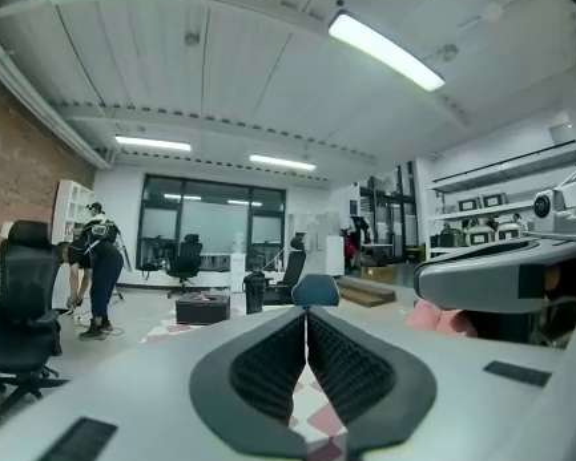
Input: Is it the case that the spot at pixel (189, 124) is closer to the camera than the spot at pixel (186, 168)?
Output: Yes.
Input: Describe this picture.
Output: A wide view of a white-ceilinged workspace with office chairs, shelves, a brick wall and a person bending over on the left, seen past a dark two-fingered gripper.
Input: Tell me which of the box at (204, 310) and the spot at pixel (342, 110) is more distant from the lens.
Output: spot at pixel (342, 110)
Input: Range to the spot at pixel (373, 294) in meters? Digits only.
Output: 3.65
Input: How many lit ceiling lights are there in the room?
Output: There are three lit ceiling lights.
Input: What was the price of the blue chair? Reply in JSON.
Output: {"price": null, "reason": "The price of the blue chair can't be told from the photo."}
Input: Relative to the camera, is the blue chair at (314, 292) farther off than the spot at (254, 292)?
Output: Yes.
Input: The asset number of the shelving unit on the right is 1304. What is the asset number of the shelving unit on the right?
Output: The shelving unit's asset number is 1304.
